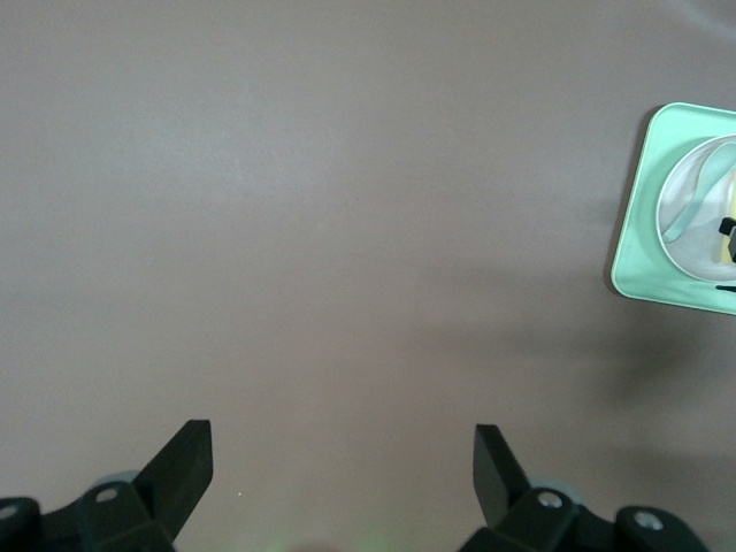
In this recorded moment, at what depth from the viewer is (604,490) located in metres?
0.66

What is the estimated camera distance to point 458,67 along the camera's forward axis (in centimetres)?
58.5

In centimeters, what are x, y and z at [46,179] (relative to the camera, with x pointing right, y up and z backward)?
(-43.9, 13.7, -59.7)

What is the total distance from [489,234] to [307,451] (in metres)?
0.41

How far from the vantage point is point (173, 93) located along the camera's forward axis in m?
0.58

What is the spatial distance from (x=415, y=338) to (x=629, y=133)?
402mm

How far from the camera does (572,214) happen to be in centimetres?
61.1

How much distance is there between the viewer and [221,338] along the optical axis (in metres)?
0.63

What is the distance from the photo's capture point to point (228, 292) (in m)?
0.62

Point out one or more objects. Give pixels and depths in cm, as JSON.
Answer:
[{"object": "tray", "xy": [644, 246], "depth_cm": 61.3}]

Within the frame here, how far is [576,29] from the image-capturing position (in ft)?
1.90

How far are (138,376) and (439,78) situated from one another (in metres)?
0.59

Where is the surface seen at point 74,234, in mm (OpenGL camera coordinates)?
(-408, 64, -607)

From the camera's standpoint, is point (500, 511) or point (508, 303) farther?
point (508, 303)

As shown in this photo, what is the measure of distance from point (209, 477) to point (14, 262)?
2.108 ft

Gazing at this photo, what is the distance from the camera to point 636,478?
660 millimetres

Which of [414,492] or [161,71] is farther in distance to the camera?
[414,492]

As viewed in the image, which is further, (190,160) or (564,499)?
(190,160)
